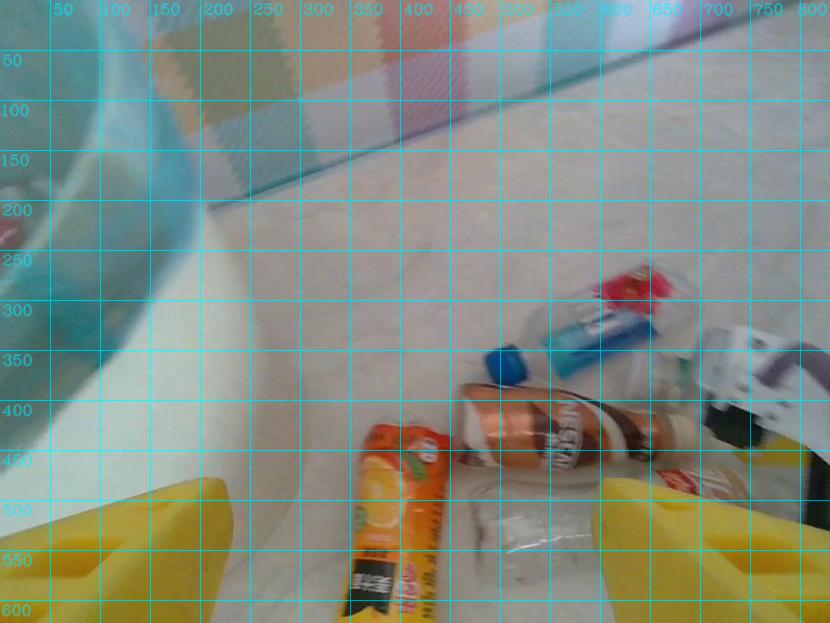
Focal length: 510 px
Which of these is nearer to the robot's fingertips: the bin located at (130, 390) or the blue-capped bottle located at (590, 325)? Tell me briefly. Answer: I'd say the bin.
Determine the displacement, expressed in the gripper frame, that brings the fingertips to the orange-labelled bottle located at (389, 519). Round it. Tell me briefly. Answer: Head 1 cm to the left, 18 cm down and 15 cm forward.
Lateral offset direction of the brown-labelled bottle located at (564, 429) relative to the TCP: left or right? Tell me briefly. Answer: It's right for the brown-labelled bottle located at (564, 429).
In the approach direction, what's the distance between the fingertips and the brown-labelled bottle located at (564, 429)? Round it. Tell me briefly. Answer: 19 cm ahead.
